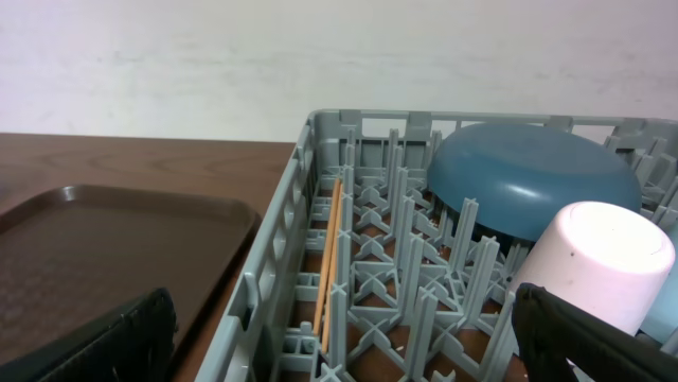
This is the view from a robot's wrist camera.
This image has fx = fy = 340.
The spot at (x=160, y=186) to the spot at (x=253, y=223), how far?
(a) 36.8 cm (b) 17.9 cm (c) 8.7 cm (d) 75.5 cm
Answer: b
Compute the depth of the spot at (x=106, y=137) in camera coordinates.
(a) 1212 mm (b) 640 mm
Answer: b
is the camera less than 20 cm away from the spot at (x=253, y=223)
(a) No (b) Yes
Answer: a
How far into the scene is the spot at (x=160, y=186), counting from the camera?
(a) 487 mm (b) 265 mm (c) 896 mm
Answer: a
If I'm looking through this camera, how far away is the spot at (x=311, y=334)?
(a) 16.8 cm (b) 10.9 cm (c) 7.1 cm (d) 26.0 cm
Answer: d
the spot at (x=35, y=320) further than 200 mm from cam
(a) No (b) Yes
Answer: b
